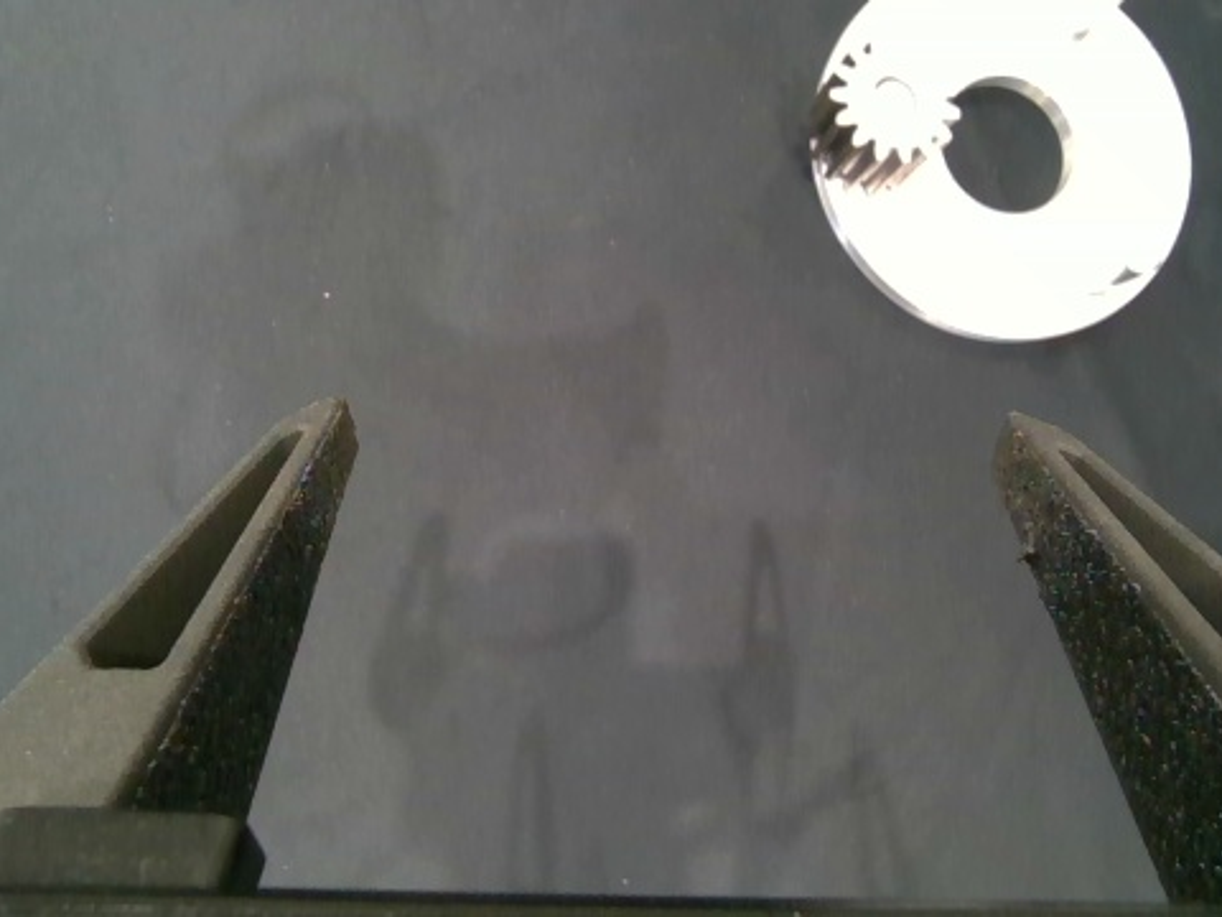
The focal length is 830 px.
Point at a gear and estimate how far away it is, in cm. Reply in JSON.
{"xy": [879, 123], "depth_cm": 25.7}
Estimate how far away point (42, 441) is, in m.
0.249
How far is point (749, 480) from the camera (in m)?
0.273
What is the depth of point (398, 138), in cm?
27.1
